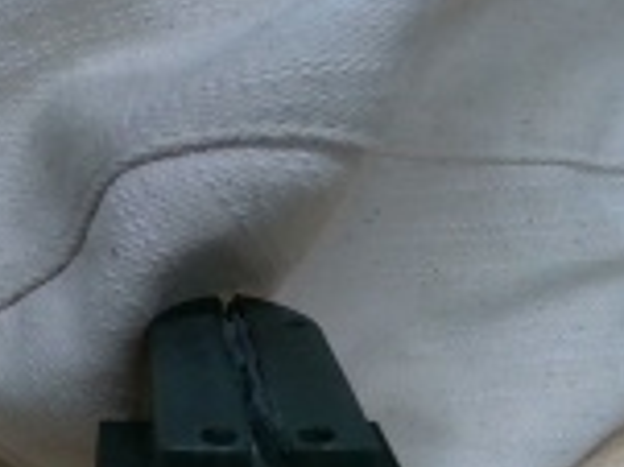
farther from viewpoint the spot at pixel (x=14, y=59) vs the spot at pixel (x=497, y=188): spot at pixel (x=497, y=188)
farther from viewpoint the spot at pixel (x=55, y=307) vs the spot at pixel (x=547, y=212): spot at pixel (x=547, y=212)
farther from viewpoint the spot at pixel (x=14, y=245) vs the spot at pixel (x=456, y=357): spot at pixel (x=456, y=357)
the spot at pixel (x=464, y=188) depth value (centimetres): 16
